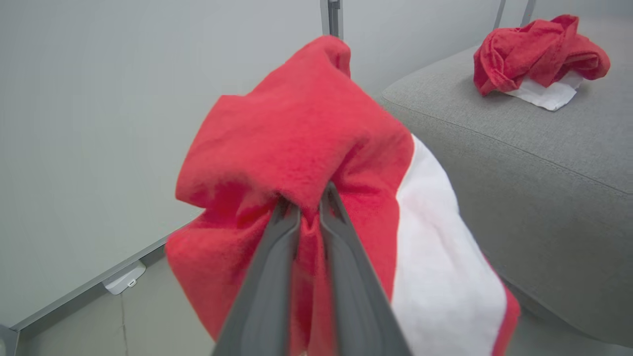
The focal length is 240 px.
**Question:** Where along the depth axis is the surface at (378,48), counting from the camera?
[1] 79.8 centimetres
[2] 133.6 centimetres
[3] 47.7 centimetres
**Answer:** 1

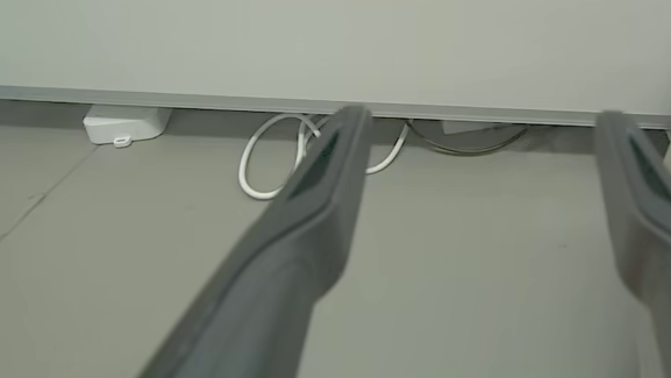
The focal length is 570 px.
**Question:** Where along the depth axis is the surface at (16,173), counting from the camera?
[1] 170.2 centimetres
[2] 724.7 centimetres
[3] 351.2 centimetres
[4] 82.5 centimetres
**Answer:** 4

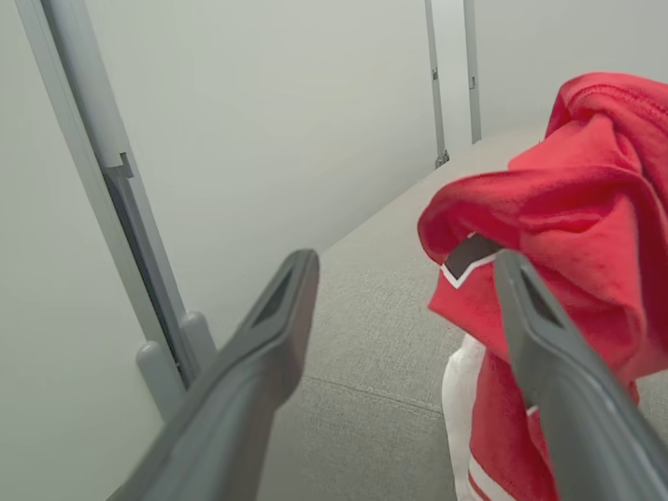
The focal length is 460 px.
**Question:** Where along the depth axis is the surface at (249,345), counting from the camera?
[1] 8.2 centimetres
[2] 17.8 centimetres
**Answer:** 1

